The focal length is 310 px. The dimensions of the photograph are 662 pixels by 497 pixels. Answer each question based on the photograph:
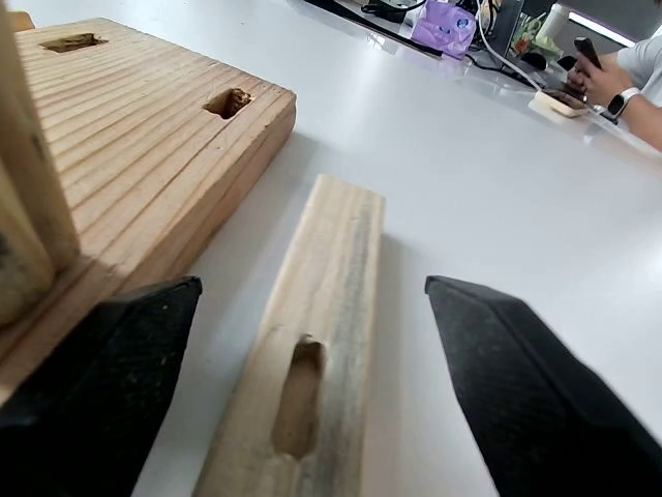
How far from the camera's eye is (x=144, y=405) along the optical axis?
69mm

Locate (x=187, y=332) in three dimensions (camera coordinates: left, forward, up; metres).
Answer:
(0.038, 0.086, -0.018)

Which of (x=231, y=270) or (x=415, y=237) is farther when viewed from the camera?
(x=415, y=237)

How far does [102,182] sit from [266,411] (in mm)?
87

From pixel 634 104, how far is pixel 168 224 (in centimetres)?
88.4

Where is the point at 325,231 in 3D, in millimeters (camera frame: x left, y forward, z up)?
(0, 126, 14)

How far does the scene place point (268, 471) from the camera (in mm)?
70

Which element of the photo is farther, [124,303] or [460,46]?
[460,46]

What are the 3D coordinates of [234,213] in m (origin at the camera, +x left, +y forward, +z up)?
(0.042, 0.145, 0.024)

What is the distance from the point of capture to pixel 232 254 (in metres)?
0.13

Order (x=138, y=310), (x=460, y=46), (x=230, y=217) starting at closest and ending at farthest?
(x=138, y=310)
(x=230, y=217)
(x=460, y=46)

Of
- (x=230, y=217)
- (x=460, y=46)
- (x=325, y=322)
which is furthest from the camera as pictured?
(x=460, y=46)

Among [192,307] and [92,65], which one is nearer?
[192,307]

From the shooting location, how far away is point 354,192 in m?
0.15

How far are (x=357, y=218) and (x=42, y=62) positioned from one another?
161 millimetres

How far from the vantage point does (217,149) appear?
0.424 ft

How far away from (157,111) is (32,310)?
0.334 feet

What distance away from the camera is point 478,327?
0.07 m

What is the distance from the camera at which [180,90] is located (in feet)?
0.51

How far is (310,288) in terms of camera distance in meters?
0.10

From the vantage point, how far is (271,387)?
0.268 ft

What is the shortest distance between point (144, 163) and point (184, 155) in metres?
0.01

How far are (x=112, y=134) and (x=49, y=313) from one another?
0.255 ft
